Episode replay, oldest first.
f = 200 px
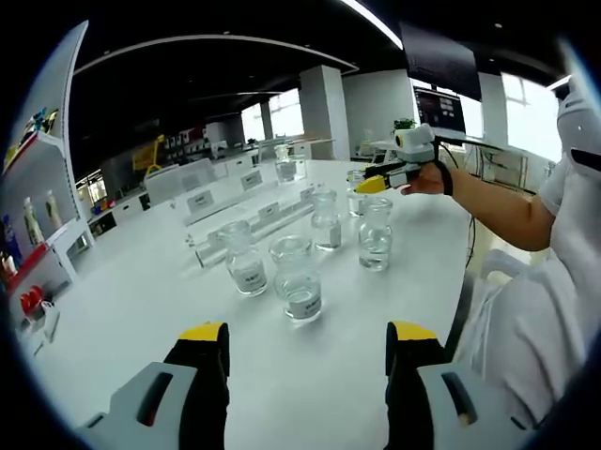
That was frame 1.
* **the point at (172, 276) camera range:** 11.6 inches.
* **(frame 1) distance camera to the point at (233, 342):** 7.0 inches.
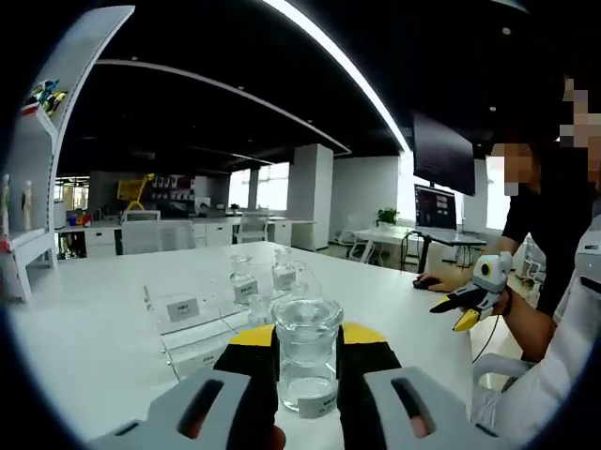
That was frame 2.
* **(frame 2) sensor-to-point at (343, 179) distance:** 203.3 inches.
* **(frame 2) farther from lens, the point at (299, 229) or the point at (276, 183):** The point at (276, 183).
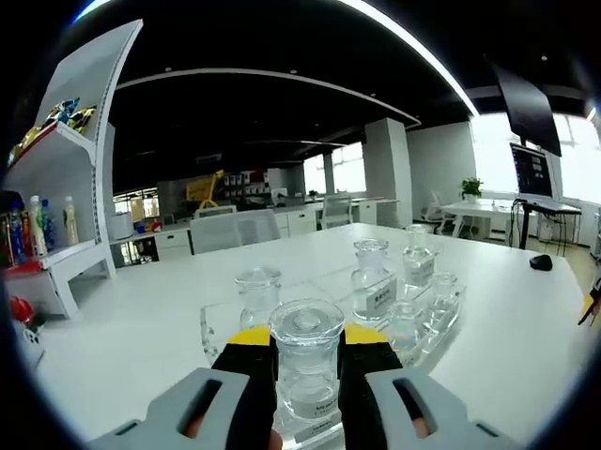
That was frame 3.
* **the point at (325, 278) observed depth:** 19.0 inches.
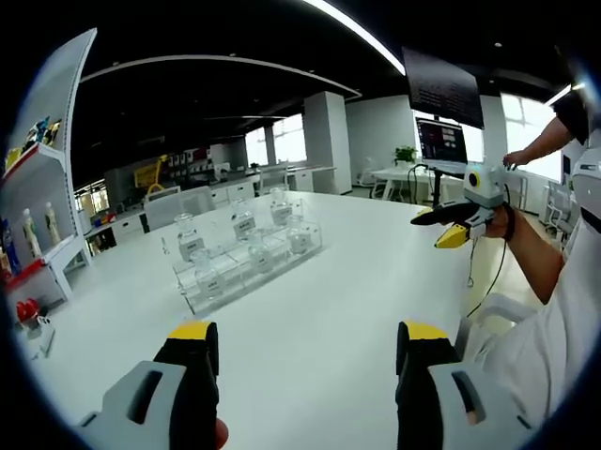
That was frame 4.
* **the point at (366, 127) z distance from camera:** 173.8 inches.
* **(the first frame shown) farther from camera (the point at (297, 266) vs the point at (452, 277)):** The point at (452, 277).
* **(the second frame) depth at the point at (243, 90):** 88.4 inches.
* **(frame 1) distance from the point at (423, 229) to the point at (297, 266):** 11.0 inches.
